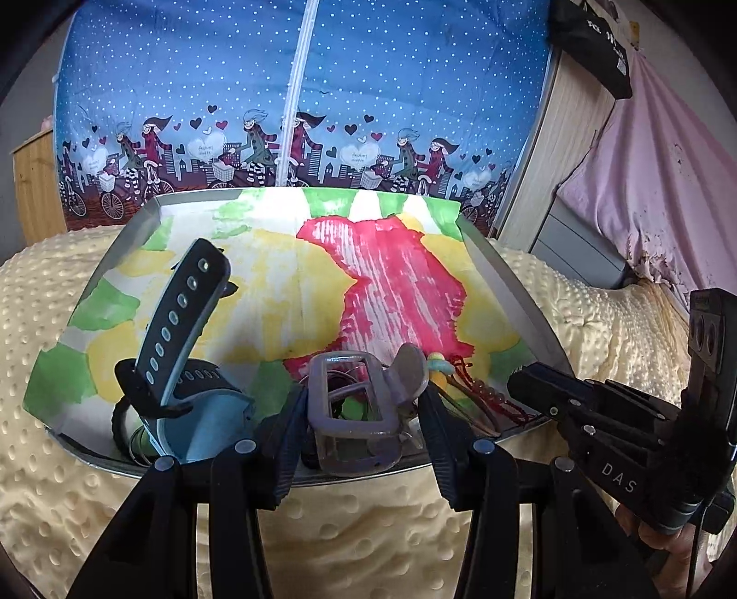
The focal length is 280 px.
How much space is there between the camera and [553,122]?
2.263 ft

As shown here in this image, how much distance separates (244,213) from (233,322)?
5.32 inches

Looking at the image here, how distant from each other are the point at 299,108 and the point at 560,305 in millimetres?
657

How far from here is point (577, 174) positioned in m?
0.802

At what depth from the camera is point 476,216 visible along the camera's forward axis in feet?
2.837

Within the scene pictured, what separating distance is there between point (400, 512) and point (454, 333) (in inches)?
5.45

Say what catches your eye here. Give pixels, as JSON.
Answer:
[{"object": "black hanging bag", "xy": [594, 41]}]

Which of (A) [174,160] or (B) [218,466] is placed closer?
(B) [218,466]

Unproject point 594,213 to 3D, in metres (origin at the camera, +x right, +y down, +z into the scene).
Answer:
(0.843, -0.395, 0.722)

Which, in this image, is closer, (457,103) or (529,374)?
(529,374)

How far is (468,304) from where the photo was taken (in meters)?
0.245

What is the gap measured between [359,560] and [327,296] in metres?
0.178

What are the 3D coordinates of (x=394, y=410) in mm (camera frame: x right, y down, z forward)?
(12, 35, 109)

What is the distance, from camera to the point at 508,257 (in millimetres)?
329

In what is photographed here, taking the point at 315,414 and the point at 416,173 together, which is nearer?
the point at 315,414

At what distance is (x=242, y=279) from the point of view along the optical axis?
20.6 cm

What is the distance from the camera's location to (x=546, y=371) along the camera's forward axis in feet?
0.516

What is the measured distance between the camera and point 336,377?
0.433 feet
